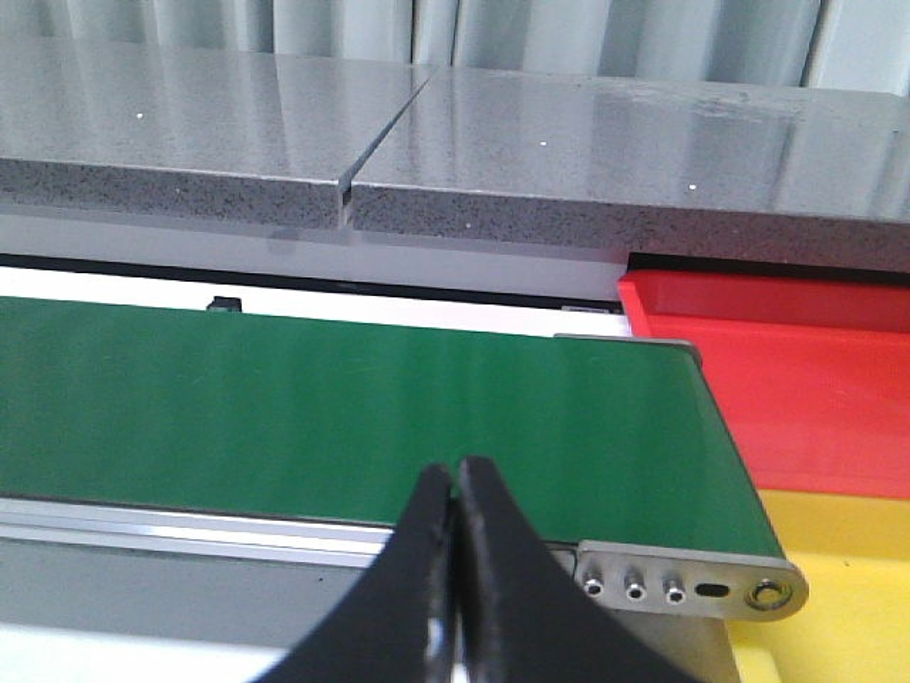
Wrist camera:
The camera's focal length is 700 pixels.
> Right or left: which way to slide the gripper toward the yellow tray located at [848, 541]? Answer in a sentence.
The answer is right.
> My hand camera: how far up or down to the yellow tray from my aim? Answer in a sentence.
Moving 14.6 cm down aligns it.
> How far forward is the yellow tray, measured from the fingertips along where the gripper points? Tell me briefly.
18.5 cm more.
